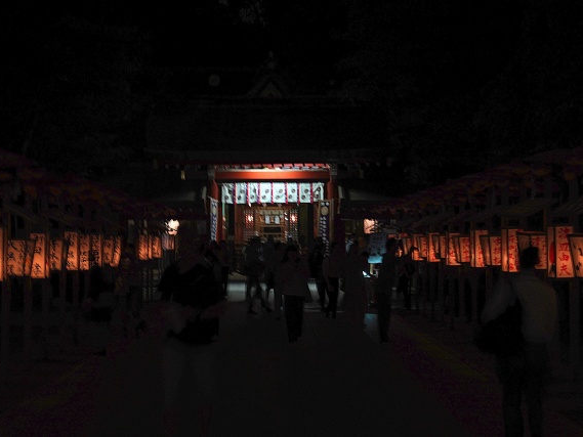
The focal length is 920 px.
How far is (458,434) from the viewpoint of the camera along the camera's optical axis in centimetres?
855

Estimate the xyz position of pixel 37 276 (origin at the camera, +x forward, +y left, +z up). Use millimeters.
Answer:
(13251, 3685, -847)

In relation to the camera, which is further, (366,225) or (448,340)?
(366,225)

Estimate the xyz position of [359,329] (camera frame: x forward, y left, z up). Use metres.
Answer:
(18.39, -1.35, -2.22)

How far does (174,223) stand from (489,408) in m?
28.2

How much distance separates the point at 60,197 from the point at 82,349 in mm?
2502

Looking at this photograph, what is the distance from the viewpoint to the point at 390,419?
9264 mm

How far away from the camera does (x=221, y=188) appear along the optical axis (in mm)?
36592

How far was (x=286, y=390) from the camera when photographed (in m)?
10.9

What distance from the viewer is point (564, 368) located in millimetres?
12306

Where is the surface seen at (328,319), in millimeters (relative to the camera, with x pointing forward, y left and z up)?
(20559, -826, -2273)

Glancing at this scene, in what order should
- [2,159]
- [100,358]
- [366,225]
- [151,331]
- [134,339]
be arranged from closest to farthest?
[151,331], [2,159], [100,358], [134,339], [366,225]

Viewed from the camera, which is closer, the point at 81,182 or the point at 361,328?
the point at 81,182

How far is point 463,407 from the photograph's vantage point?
32.6 ft

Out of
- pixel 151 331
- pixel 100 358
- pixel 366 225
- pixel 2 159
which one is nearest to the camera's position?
pixel 151 331

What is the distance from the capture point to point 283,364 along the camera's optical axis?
13179 mm

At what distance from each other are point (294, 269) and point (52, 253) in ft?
13.1

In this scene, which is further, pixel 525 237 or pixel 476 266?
pixel 476 266

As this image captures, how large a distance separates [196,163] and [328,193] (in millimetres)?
5266

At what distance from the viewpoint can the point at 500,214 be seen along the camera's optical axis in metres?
13.6

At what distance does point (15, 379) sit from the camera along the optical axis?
39.2 feet

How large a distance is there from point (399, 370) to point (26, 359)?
5.40 metres

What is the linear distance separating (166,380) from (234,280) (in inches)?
1152
